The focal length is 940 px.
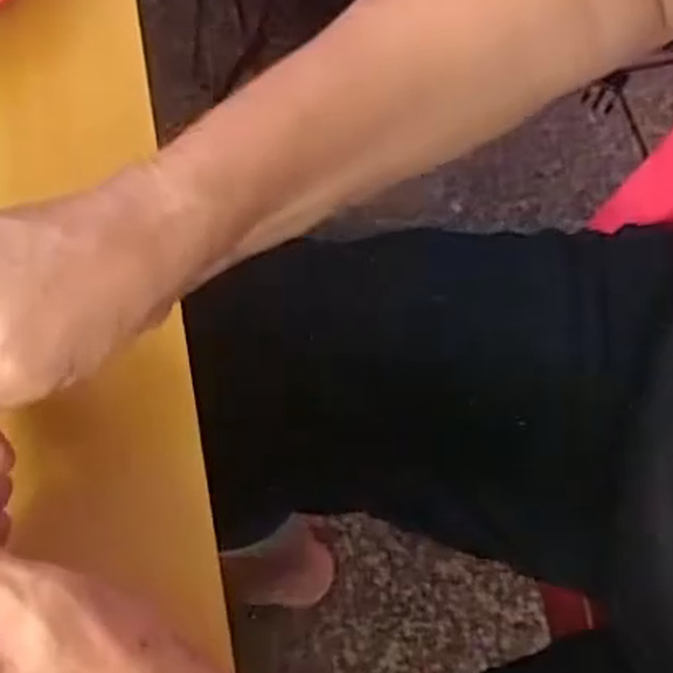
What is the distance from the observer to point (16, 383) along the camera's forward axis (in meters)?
0.263

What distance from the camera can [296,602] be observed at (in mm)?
813

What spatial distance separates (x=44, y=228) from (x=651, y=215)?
1.151 feet

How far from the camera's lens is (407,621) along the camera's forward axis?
84.1 centimetres

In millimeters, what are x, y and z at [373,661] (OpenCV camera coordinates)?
(30, 286, 824)

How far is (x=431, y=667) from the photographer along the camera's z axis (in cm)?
82.7

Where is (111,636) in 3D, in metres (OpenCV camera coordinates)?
(-0.062, 0.082, 0.250)

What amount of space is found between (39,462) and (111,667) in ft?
0.388

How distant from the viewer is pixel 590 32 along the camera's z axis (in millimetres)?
347

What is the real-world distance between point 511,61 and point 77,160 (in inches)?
7.25

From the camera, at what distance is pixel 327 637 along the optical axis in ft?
2.715

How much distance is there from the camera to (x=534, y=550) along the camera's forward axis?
498 millimetres

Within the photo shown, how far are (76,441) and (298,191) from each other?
0.130 meters

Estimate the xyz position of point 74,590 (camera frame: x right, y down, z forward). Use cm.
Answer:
(-7.3, 7.1, 25.3)

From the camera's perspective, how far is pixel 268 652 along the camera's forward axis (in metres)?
0.815

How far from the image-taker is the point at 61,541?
0.341m
